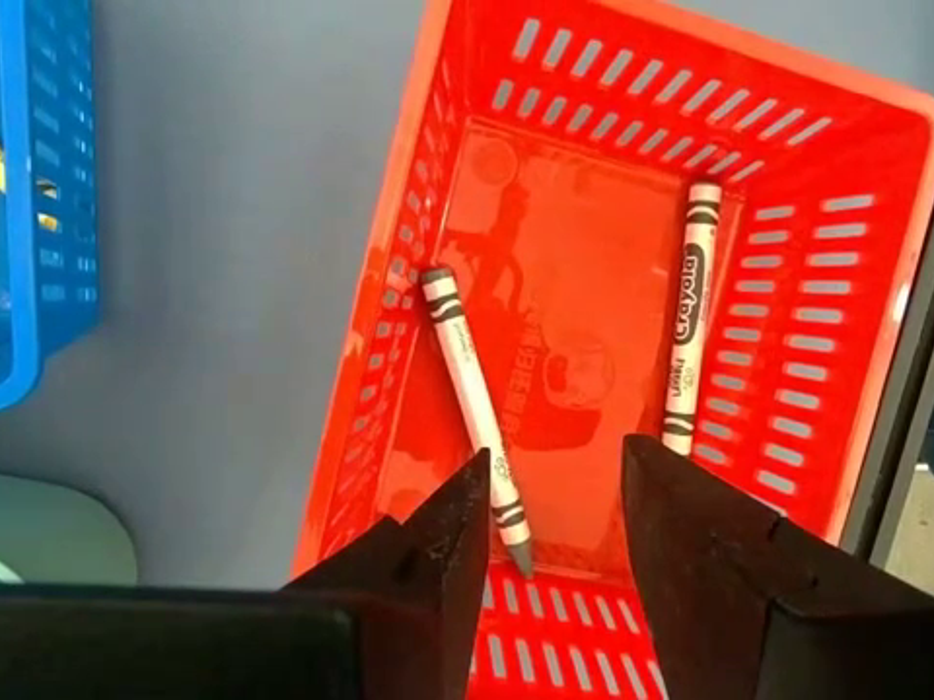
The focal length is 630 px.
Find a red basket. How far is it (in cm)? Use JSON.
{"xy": [586, 100], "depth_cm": 15.4}
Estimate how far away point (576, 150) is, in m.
0.18
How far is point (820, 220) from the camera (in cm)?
15.7
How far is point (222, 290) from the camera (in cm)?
17.0
